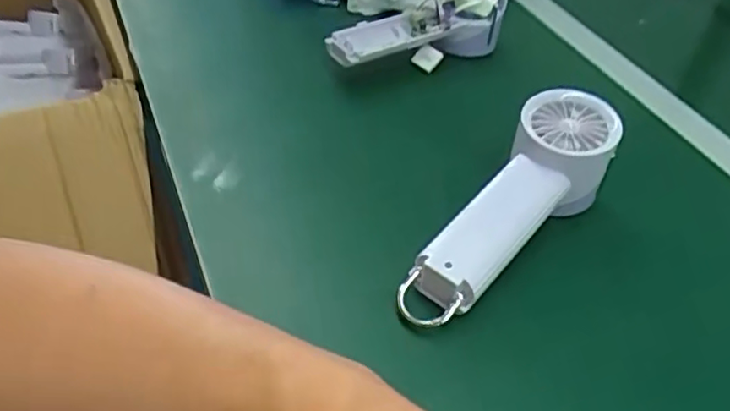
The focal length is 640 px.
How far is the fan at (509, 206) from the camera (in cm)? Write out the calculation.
Opposite edges: (594, 94), (429, 327)
True span ≈ 17.8 cm
Apparent span = √((594 − 429)² + (327 − 94)²) = 286 px
Depth = focal length × true span ÷ apparent span = 640 × 17.8 ÷ 286 = 39.8 cm
